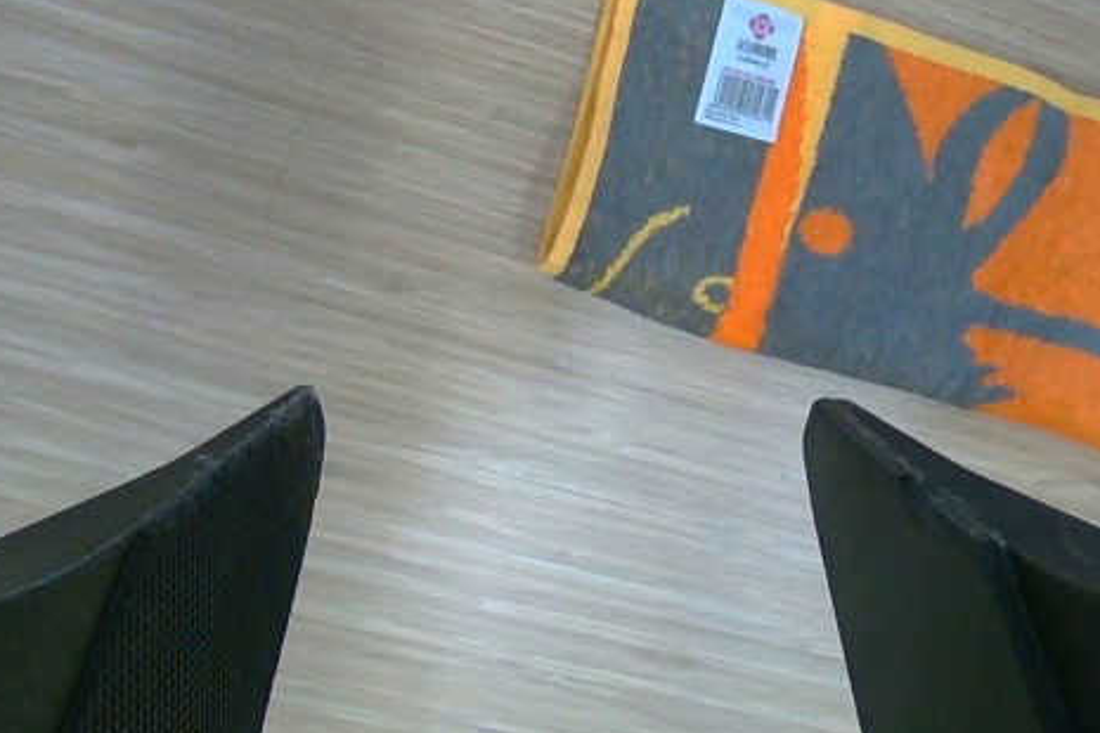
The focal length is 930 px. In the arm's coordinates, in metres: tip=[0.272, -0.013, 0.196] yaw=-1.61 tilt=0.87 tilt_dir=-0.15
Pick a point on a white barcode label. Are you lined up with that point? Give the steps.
White barcode label: at (758, 41)
Spot straight below the gripper: (507, 338)
Offset right in the image ≈ 0.089 m
Offset up in the image ≈ 0.107 m
Image right, in the arm's axes = (cos(yaw), sin(yaw)) = (cos(-1.61), sin(-1.61)) = (-0.039, -0.999)
Image up, in the arm's axes = (-sin(yaw), cos(yaw)) = (0.999, -0.039)
Move = offset right * image right + offset up * image up = 0.089 * (-0.039, -0.999) + 0.107 * (0.999, -0.039) = (0.103, -0.093) m
Goal = tip + move = (0.272, -0.013) + (0.103, -0.093) = (0.375, -0.106) m
Distance to move = sqrt(0.103^2 + (-0.093)^2) = 0.139 m
Lined up (within 0.02 m)? 0.139 >= 0.02, so no
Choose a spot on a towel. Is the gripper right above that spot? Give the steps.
Towel: at (810, 183)
Spot straight below the gripper: (507, 338)
Offset right in the image ≈ 0.110 m
Offset up in the image ≈ 0.056 m
Image right, in the arm's axes = (cos(yaw), sin(yaw)) = (cos(-1.61), sin(-1.61)) = (-0.039, -0.999)
Image up, in the arm's axes = (-sin(yaw), cos(yaw)) = (0.999, -0.039)
Move = offset right * image right + offset up * image up = 0.110 * (-0.039, -0.999) + 0.056 * (0.999, -0.039) = (0.052, -0.112) m
Goal = tip + move = (0.272, -0.013) + (0.052, -0.112) = (0.324, -0.125) m
Distance to move = sqrt(0.052^2 + (-0.112)^2) = 0.123 m
Lined up (within 0.02 m)? 0.123 >= 0.02, so no
